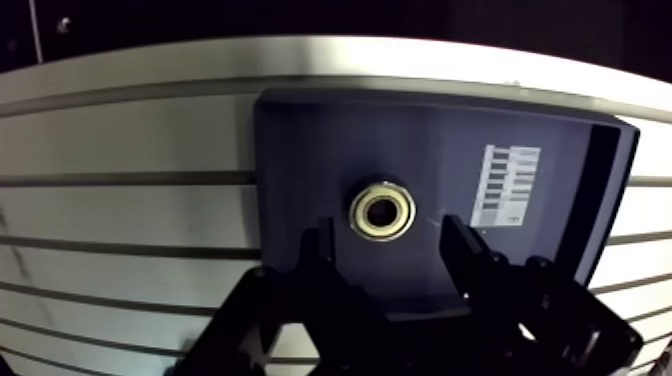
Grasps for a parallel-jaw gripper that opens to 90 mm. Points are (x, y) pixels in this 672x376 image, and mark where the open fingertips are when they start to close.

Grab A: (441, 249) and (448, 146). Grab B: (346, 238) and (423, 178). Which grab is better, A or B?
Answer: B

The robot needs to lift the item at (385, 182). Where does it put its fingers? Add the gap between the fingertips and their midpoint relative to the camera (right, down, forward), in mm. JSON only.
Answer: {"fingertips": [[330, 220], [430, 188]], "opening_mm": 56, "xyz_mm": [31, 7, 200]}

